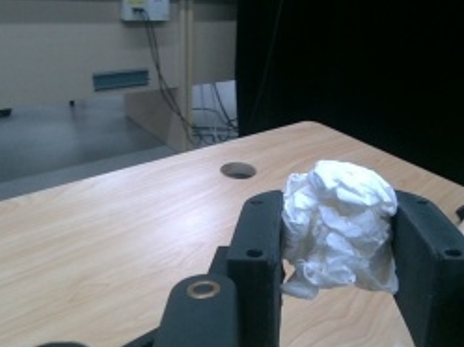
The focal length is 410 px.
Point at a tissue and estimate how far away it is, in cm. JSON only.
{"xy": [340, 198], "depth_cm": 9.3}
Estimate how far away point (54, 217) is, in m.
0.422
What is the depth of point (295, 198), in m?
0.099
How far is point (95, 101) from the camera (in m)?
2.170
